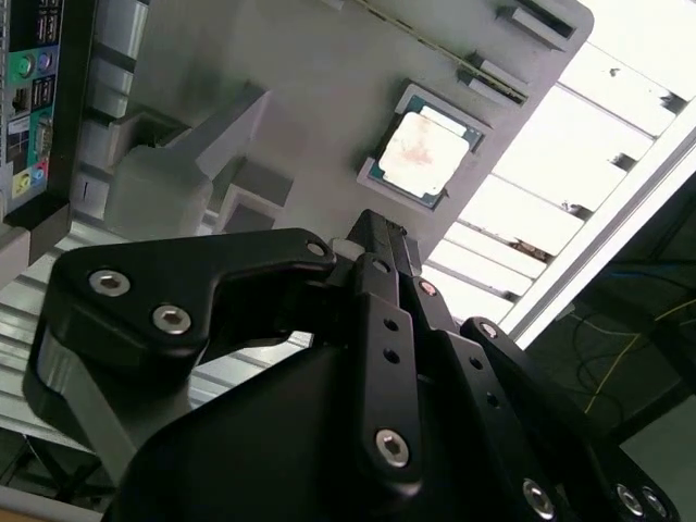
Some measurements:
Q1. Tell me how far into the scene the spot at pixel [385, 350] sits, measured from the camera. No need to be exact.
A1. It's roughly 9cm from the lens.

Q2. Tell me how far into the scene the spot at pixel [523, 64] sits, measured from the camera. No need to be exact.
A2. It's roughly 24cm from the lens.

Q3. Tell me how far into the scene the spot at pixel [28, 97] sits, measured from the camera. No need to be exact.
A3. It's roughly 23cm from the lens.

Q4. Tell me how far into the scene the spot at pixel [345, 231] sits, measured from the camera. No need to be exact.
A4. It's roughly 30cm from the lens.

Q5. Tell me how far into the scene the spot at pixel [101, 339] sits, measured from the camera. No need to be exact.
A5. It's roughly 7cm from the lens.

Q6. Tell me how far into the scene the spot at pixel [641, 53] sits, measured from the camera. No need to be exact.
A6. It's roughly 24cm from the lens.

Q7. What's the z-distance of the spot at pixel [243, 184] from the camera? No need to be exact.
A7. The spot at pixel [243, 184] sits about 25cm away.

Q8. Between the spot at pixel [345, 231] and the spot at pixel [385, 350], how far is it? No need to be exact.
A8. Approximately 22cm.

